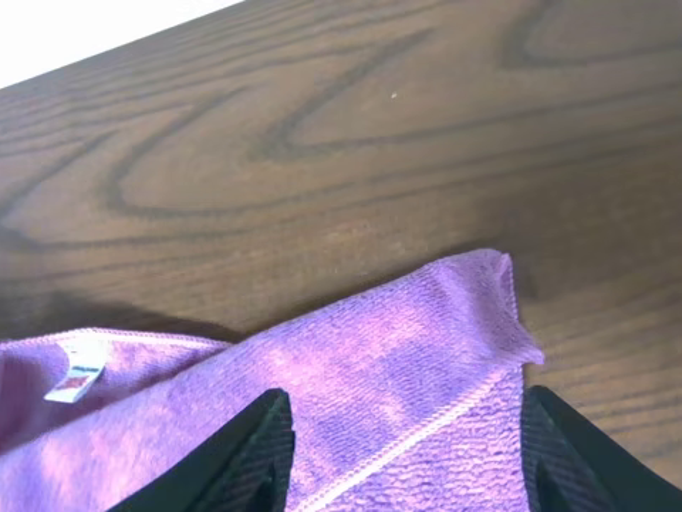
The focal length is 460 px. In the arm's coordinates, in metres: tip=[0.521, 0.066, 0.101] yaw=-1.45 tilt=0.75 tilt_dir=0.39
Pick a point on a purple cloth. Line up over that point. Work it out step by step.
Purple cloth: at (394, 364)
Going straight down, the gripper lands at: (454, 409)
Offset right in the image ≈ -0.024 m
Offset up in the image ≈ 0.016 m
Image right, in the arm's axes = (cos(yaw), sin(yaw)) = (cos(-1.45), sin(-1.45)) = (0.121, -0.993)
Image up, in the arm's axes = (-sin(yaw), cos(yaw)) = (0.993, 0.121)
Move = offset right · image right + offset up · image up = -0.024 · (0.121, -0.993) + 0.016 · (0.993, 0.121) = (0.013, 0.026) m
Goal = tip + move = (0.521, 0.066) + (0.013, 0.026) = (0.534, 0.092) m
Distance to move = √(0.013² + 0.026²) = 0.029 m
Lined up before the move (within 0.02 m)? 0.029 ≥ 0.02, so no
